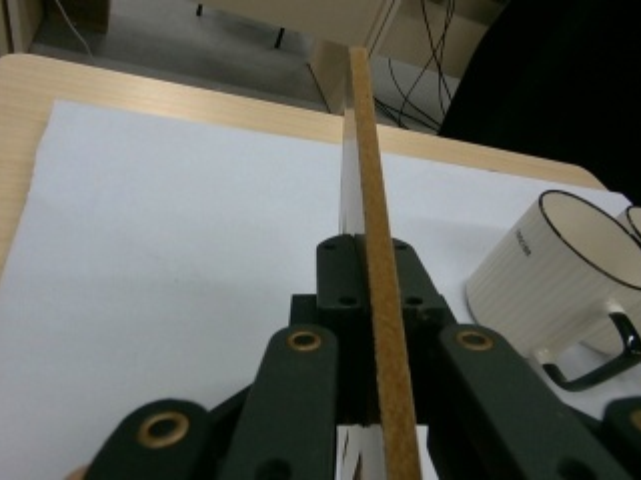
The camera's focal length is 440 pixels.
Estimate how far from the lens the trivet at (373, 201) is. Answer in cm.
Close to 8.5 centimeters.
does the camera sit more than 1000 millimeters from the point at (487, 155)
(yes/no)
No.
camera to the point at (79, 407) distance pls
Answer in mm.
The camera is 197 millimeters from the point at (79, 407).
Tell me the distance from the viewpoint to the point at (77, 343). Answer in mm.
Around 217 millimeters.
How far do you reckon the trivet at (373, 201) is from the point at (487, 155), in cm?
I'd say 57.6 centimeters.
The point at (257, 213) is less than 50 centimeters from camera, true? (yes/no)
Yes.
